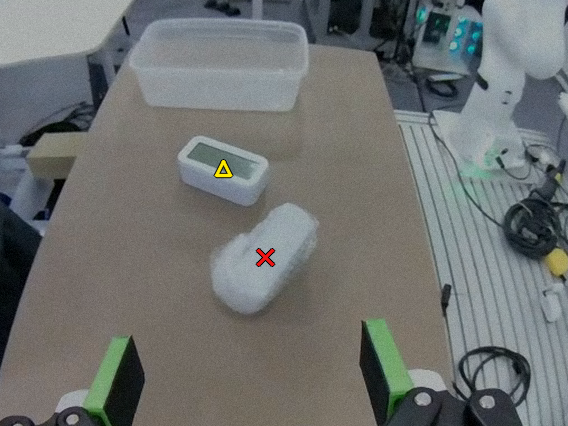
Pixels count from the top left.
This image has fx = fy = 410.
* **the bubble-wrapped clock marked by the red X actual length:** 16.0 centimeters
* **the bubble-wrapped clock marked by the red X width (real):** 8.0 centimeters
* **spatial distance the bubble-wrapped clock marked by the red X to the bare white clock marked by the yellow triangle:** 18.7 centimeters
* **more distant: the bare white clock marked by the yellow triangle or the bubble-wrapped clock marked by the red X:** the bare white clock
